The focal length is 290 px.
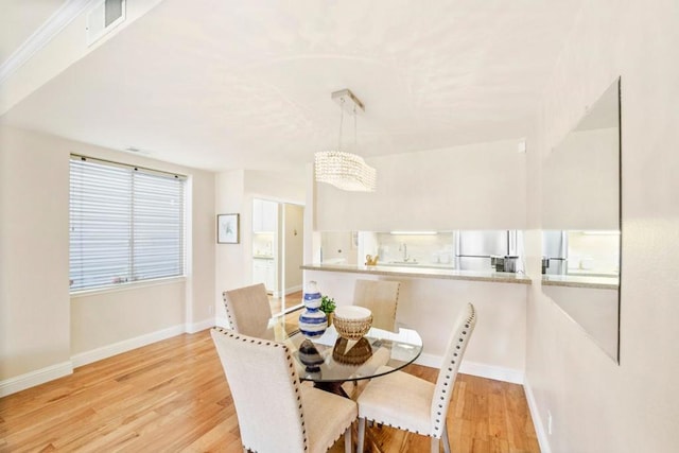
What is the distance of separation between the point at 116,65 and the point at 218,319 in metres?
3.83

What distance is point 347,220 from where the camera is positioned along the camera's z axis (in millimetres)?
3807

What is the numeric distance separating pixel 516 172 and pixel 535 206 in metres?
0.71

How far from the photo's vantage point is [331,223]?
154 inches

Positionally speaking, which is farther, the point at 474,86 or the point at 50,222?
the point at 50,222

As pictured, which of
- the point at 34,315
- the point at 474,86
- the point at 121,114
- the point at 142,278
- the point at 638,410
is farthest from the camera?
the point at 142,278

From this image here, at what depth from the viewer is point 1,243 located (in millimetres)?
2627

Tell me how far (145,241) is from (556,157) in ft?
14.4

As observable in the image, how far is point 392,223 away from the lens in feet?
11.6

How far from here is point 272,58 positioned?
1.63m

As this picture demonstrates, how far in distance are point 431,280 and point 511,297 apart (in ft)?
2.51

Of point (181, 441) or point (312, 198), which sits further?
point (312, 198)

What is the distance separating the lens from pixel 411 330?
7.98 ft

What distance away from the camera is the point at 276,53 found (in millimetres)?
1586

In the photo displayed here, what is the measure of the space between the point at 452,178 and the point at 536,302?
59.0 inches

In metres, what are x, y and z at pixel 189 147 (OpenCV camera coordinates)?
(-1.69, -0.89, 3.33)

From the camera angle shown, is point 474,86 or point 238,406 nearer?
point 238,406

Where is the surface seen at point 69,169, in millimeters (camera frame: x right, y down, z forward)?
(-2831, -601, 3090)

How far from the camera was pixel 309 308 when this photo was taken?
2207 mm

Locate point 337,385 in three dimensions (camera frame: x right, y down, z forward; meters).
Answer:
(-0.01, 1.07, 1.99)

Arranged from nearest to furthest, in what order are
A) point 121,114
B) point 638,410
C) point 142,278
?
point 638,410, point 121,114, point 142,278

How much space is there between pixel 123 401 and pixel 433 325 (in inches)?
117

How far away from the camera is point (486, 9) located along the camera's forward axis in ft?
4.13
